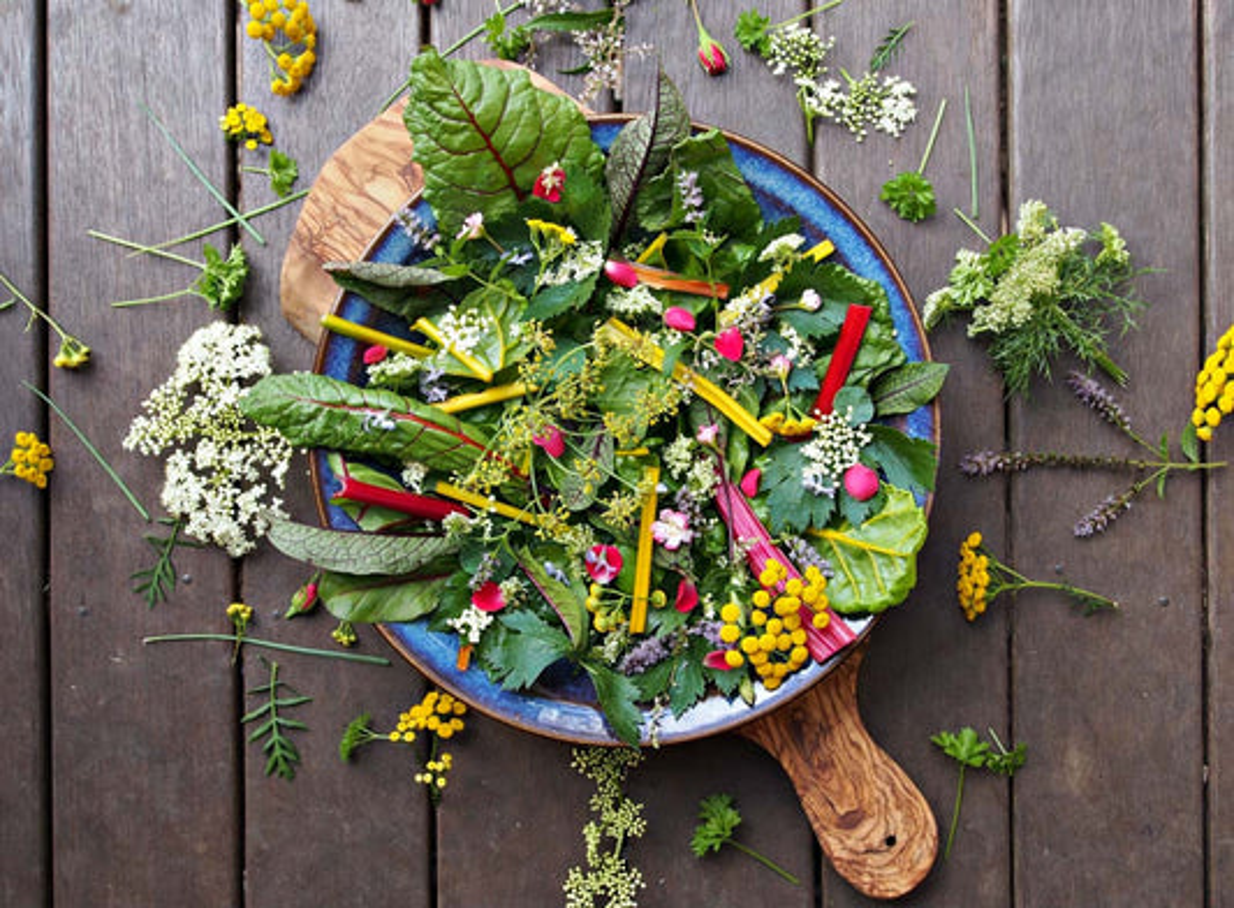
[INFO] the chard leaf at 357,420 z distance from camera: 61.7 centimeters.
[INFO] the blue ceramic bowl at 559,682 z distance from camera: 65.4 centimeters.
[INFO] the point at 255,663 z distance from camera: 71.7 centimeters.
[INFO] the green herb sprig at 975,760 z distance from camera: 69.6 centimeters.
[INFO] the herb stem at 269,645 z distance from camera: 71.3 centimeters.
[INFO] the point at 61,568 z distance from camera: 72.2 centimeters.
